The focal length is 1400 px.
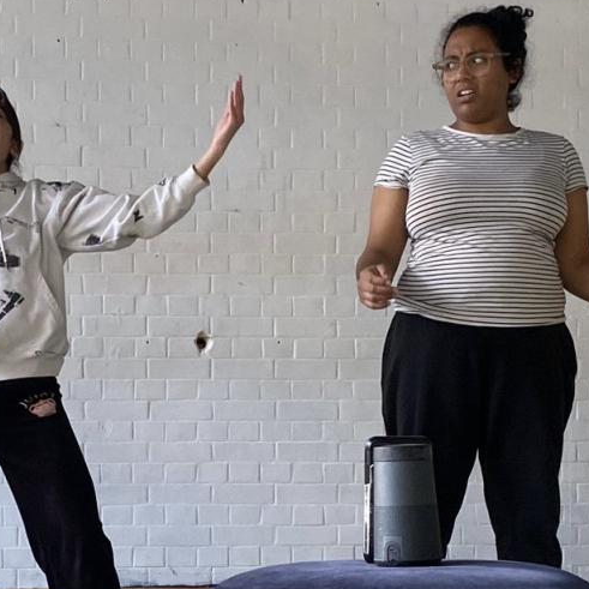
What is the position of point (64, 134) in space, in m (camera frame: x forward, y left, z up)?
(5.57, 0.92, 0.64)

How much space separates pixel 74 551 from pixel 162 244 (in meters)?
2.50

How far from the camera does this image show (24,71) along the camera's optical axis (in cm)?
557

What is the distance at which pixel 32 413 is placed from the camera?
10.8 feet

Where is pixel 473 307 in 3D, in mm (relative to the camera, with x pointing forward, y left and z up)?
(3092, -389, -30)

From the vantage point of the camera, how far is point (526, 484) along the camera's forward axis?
3030 millimetres

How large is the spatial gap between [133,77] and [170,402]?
4.30 feet

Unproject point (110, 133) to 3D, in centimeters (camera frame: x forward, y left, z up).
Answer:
(560, 73, 64)

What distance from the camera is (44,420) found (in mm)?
3285

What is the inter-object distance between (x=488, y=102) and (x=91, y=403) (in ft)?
8.87

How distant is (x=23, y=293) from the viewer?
3.31 m

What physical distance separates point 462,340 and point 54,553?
1.07 metres

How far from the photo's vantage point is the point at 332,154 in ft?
18.7

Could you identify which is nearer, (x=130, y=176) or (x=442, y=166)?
(x=442, y=166)

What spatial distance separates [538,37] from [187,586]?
2653 millimetres

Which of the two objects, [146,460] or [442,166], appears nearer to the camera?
[442,166]

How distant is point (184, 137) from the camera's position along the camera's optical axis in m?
5.65

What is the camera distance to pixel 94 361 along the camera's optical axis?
18.1 ft

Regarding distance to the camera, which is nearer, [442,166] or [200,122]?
[442,166]

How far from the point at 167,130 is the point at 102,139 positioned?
0.86 feet

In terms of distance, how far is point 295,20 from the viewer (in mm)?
5741
